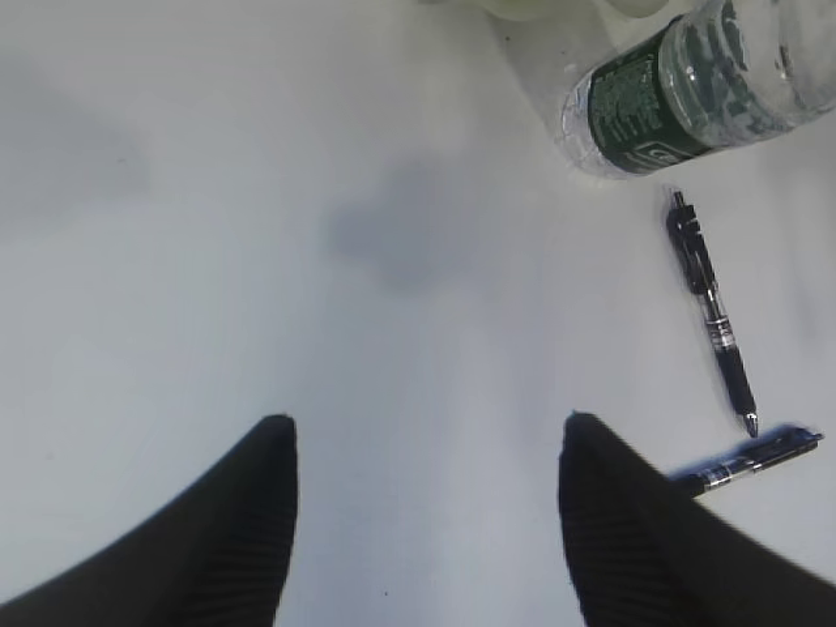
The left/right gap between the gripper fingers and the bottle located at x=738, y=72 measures 11cm to the right.
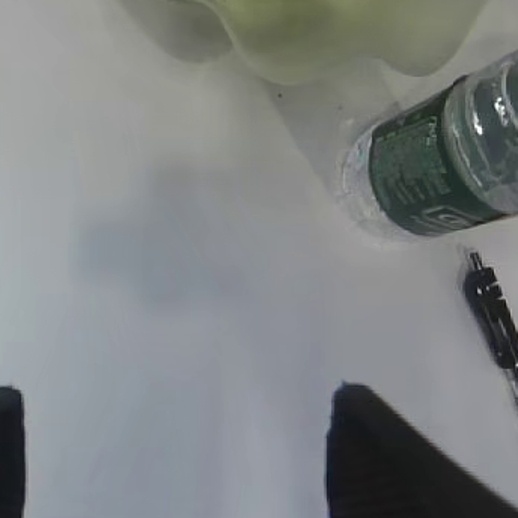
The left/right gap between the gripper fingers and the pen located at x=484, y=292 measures 15cm to the right.
